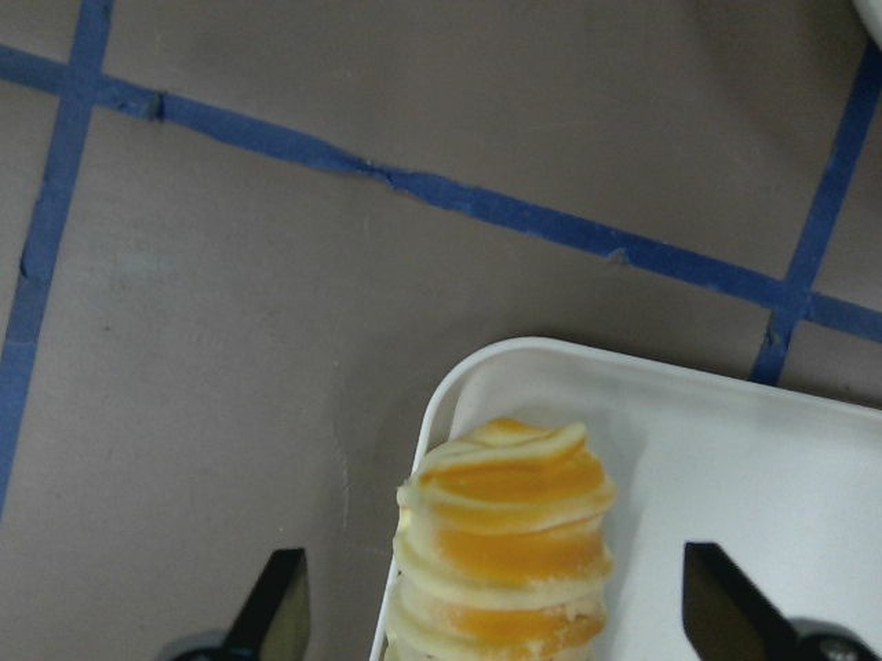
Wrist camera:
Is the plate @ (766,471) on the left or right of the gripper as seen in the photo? Horizontally, the plate @ (766,471) is offset from the gripper to the right.
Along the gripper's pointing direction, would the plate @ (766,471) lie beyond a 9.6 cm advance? nope
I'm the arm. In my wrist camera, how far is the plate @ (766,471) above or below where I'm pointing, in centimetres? The up/down move of the end effector in its own frame that lines it up with the plate @ (766,471) is 0.5 cm up.
